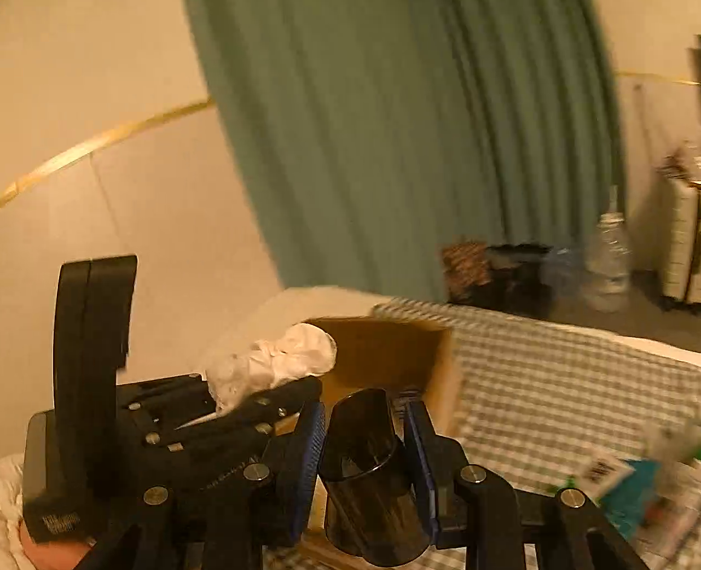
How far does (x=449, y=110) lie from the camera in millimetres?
1580

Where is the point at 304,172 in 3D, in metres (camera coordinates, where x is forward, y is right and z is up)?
(0.949, -0.135, 0.330)

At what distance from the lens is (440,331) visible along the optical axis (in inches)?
14.68

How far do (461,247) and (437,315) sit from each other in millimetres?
1244

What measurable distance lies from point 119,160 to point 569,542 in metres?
0.778

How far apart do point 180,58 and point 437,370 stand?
2.709 feet

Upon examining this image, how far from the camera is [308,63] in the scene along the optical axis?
89.3cm

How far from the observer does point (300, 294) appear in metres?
0.863

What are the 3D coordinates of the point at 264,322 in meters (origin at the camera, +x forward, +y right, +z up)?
(0.786, -0.205, -0.086)

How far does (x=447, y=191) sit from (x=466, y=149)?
1.144ft

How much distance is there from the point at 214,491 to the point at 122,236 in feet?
2.223

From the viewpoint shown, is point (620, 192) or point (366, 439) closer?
point (366, 439)

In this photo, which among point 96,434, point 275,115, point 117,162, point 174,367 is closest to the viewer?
point 96,434

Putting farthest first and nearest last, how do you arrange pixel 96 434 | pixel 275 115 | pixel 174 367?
pixel 275 115, pixel 174 367, pixel 96 434

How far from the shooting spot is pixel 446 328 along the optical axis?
372mm

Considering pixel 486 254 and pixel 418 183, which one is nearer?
pixel 418 183

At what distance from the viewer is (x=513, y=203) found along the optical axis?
1.861 metres

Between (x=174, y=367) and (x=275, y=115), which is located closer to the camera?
(x=174, y=367)

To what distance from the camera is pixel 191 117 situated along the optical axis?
638 millimetres

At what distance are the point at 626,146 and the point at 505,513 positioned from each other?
6.439 ft

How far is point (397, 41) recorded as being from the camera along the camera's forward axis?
1.217m

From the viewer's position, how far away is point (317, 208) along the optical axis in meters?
0.998

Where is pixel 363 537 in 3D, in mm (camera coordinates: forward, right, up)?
(93, 4, -86)
